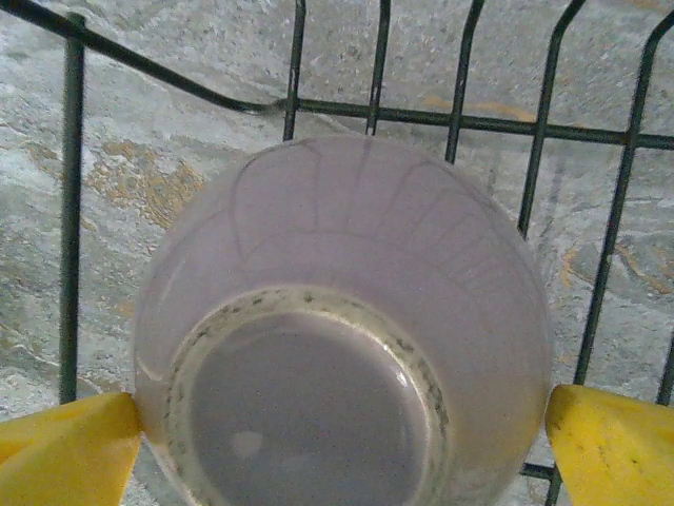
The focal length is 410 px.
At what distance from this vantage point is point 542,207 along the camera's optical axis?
5.77 inches

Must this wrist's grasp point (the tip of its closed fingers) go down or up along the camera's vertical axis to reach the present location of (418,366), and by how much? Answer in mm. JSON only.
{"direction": "up", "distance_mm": 17}

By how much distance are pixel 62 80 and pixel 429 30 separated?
144mm

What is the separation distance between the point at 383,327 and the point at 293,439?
2.6cm

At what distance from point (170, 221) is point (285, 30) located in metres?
0.086

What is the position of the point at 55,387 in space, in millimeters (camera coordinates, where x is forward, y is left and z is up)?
(184, 128, -61)

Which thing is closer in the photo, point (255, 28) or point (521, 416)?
point (521, 416)

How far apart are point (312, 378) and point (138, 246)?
0.129 metres

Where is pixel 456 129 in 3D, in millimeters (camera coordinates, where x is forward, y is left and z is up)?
(128, -37, 39)

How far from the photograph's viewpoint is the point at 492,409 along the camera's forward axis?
7.4 centimetres

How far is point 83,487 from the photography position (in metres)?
0.075

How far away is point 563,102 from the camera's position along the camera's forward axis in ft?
0.463

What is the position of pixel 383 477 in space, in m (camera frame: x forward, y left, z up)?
(0.070, -0.008, -0.039)

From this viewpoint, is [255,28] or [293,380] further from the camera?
[255,28]

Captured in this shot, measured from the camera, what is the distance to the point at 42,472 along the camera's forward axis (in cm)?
6.5

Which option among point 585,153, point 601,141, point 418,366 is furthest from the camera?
point 585,153

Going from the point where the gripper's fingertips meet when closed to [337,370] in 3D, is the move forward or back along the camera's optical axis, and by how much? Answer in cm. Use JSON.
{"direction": "back", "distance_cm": 2.5}

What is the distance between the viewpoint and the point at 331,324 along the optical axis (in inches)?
2.63

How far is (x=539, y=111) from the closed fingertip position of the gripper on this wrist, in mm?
106

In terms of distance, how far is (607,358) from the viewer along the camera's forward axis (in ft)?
0.496

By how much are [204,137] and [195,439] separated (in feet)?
0.387

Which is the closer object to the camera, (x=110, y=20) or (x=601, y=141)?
(x=601, y=141)

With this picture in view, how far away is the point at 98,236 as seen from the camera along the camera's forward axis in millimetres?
170

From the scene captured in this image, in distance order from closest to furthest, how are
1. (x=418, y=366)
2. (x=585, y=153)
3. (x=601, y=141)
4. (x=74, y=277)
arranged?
(x=418, y=366), (x=601, y=141), (x=585, y=153), (x=74, y=277)

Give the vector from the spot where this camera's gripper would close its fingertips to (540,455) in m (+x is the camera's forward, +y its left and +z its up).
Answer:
(0.066, -0.078, -0.044)

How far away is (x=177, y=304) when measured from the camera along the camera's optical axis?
0.076m
